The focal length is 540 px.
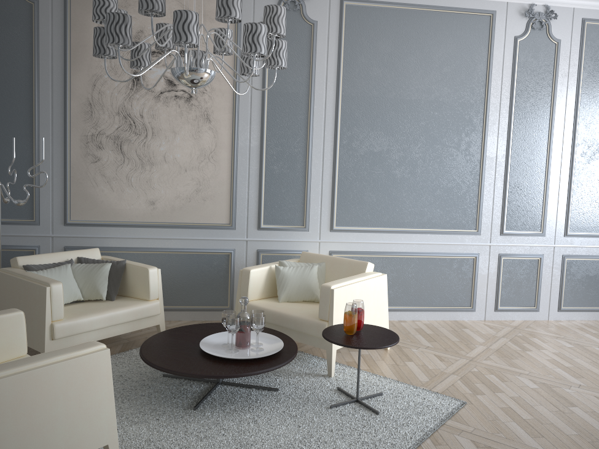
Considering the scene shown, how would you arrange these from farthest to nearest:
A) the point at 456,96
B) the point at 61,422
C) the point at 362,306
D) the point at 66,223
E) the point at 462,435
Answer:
the point at 456,96
the point at 66,223
the point at 362,306
the point at 462,435
the point at 61,422

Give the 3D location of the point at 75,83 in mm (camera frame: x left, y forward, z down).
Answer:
(1665, 4050, -1053)

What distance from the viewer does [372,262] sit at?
4.50m

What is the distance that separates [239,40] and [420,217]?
203 centimetres

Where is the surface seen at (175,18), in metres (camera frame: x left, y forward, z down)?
(0.54, 2.35, -0.89)

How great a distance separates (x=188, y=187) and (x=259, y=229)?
2.12 ft

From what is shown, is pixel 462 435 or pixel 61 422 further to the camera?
pixel 462 435

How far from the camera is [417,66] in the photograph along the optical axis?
436 cm

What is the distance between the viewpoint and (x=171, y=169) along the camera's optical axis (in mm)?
4213

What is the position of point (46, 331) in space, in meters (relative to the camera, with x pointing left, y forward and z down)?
(1.42, 3.09, 0.60)

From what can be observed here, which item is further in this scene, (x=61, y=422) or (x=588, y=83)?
(x=588, y=83)

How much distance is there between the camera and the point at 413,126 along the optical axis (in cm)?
441

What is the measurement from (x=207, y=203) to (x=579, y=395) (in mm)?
2846

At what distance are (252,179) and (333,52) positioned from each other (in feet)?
3.90

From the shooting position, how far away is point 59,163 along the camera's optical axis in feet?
13.5

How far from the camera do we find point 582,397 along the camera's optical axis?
10.4 ft

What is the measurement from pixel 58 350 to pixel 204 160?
2.38 meters

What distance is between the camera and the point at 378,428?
2689mm

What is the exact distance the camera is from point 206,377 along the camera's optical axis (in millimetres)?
2687

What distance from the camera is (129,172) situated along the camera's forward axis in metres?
4.18

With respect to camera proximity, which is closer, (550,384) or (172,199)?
(550,384)

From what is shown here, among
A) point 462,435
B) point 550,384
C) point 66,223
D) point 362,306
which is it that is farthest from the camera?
point 66,223

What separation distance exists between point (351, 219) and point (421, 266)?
73 cm
